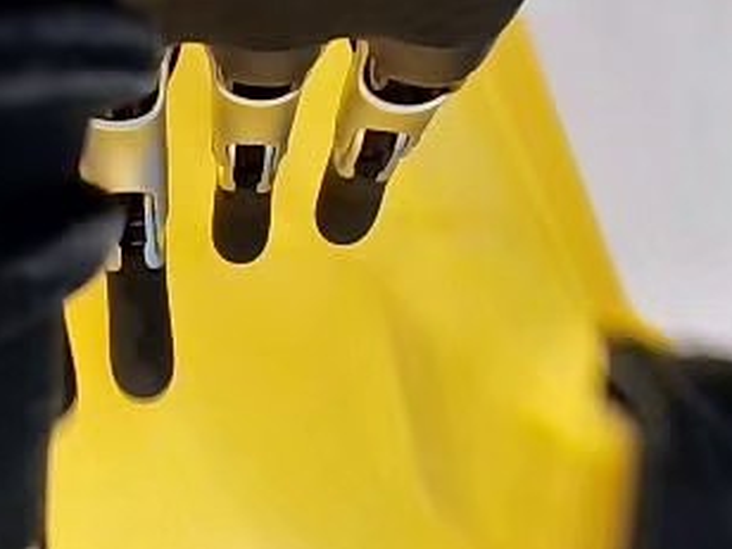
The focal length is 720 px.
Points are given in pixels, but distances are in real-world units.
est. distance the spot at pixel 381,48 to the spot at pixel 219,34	1.4 in
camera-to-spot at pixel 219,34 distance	3.1 in
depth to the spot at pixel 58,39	1.9 in
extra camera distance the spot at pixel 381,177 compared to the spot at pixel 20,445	3.8 in
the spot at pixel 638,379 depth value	12.1 in
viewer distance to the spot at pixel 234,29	3.1 in
